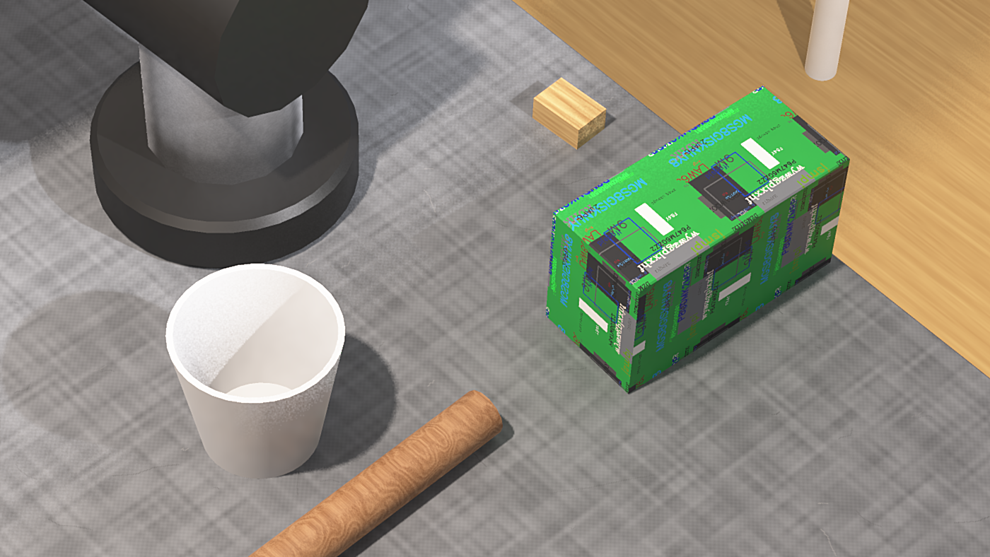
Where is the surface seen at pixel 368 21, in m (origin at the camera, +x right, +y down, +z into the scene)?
(-0.070, -0.142, 1.552)

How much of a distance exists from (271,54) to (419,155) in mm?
172

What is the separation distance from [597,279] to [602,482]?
0.322 ft

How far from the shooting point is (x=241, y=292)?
1344mm

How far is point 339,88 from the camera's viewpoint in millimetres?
1471

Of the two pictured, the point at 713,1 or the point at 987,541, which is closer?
the point at 987,541

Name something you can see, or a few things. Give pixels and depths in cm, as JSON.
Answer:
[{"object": "block", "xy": [568, 113], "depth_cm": 149.1}]

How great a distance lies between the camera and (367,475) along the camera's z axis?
52.12 inches

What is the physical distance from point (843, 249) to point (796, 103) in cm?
16.7

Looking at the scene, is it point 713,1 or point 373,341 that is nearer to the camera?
point 373,341

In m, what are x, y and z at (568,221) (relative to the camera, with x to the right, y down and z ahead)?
(0.036, -0.028, 1.355)

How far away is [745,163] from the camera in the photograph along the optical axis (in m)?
1.383

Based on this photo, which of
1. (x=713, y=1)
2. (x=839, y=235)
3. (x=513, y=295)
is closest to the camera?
(x=513, y=295)

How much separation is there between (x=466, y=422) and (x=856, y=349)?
0.210 metres

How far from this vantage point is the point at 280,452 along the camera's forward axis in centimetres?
133.1

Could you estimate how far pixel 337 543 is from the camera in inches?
51.42

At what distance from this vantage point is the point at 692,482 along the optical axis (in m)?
1.357

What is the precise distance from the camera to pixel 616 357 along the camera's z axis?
1381mm
